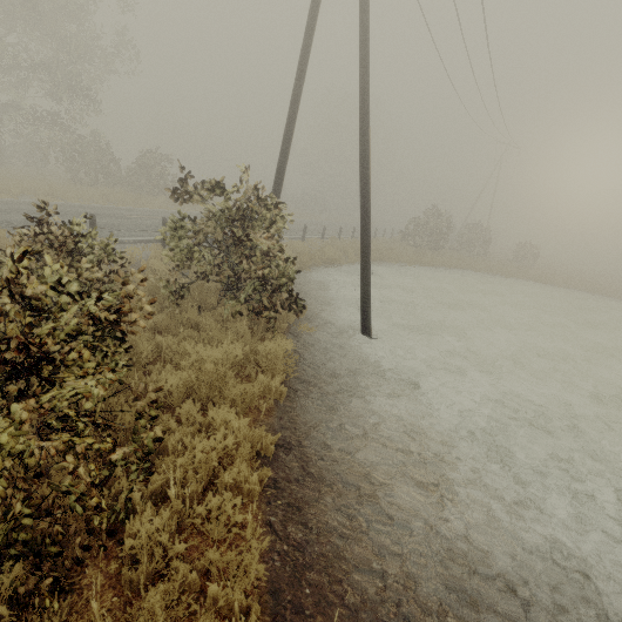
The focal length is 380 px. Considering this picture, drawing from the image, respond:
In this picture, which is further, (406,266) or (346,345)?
(406,266)

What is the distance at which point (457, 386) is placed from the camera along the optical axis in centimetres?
804

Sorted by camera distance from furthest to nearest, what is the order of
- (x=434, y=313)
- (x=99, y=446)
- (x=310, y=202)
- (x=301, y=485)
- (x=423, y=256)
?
(x=310, y=202), (x=423, y=256), (x=434, y=313), (x=301, y=485), (x=99, y=446)

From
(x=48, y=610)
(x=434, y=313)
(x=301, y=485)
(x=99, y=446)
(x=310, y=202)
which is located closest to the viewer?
(x=48, y=610)

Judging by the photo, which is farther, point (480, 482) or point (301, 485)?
point (480, 482)

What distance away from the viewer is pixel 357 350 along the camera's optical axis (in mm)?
8674

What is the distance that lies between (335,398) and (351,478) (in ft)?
6.09

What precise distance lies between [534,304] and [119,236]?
66.6 feet

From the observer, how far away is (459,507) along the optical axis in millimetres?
4545

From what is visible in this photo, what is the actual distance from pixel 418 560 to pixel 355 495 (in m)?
0.91

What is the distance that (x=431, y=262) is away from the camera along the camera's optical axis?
25406 mm

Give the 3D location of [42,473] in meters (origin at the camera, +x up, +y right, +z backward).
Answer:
(-1.06, -1.74, -2.39)

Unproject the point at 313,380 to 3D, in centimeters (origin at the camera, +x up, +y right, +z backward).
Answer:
(-127, 5, -676)

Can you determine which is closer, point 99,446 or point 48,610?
point 48,610

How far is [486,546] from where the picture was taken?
4.06 meters

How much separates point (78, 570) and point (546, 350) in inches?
534

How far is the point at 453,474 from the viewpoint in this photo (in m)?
5.13

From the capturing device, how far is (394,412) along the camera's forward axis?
20.9ft

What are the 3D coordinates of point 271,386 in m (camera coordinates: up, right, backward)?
(-1.19, -0.61, -5.83)

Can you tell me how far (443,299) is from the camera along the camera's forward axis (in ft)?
54.1

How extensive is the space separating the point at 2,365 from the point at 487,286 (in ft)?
79.2
